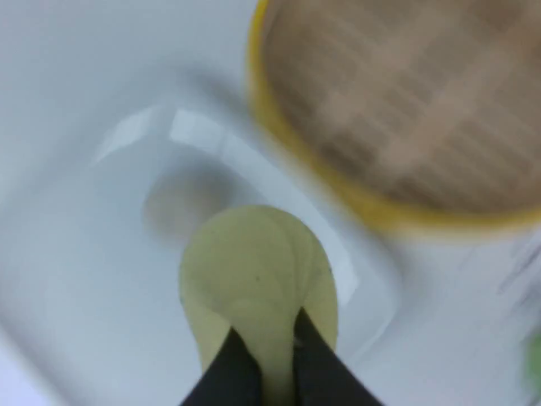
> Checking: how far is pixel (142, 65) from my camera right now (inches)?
15.3 in
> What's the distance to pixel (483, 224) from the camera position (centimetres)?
30.9 cm
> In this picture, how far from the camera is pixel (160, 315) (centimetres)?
35.2 cm
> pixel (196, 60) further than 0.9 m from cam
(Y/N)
N
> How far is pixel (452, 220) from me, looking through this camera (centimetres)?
31.3 cm
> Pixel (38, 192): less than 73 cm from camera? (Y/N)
Y
